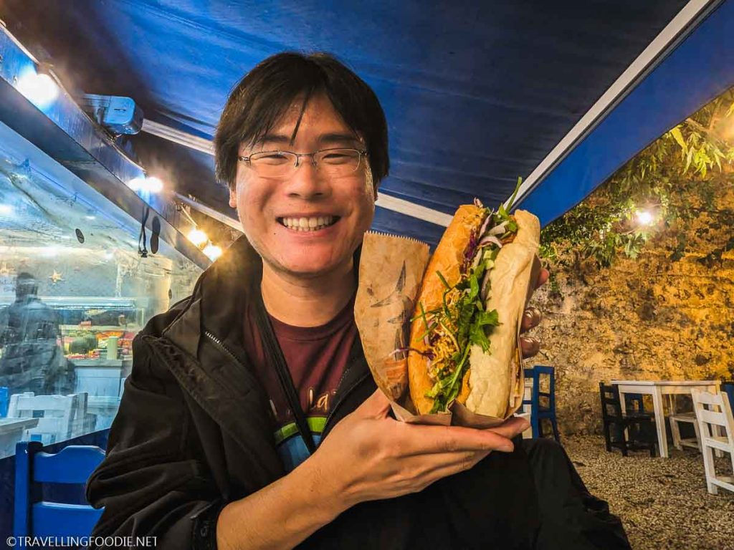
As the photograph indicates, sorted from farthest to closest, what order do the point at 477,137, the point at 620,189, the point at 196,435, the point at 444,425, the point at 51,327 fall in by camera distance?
the point at 620,189 → the point at 51,327 → the point at 477,137 → the point at 196,435 → the point at 444,425

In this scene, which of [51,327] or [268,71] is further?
[51,327]

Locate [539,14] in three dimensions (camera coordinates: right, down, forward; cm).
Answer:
(68, -103, 174)

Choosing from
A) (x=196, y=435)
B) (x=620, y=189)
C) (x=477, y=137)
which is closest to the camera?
(x=196, y=435)

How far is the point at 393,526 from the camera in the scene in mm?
1070

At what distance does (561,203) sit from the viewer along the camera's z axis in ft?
8.45

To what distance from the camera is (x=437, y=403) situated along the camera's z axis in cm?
116

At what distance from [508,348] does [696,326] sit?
381 inches

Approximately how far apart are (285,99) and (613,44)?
140 centimetres

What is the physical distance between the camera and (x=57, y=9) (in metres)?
2.79

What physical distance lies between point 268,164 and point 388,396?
0.70 metres

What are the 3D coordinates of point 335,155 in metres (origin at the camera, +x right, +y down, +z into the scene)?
(-0.09, -0.33, 1.22)

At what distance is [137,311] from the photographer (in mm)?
5113

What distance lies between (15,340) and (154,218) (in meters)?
2.27

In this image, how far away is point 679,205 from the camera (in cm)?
799

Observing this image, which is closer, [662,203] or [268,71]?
[268,71]

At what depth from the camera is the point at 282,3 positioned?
1.99 meters

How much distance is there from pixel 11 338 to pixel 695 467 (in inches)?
329

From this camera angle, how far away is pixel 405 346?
1188 mm

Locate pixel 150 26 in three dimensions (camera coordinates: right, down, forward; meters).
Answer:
(-1.31, -1.51, 2.68)

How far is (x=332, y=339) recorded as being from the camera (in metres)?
1.32

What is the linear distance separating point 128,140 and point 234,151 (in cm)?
372

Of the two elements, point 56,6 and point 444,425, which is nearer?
point 444,425
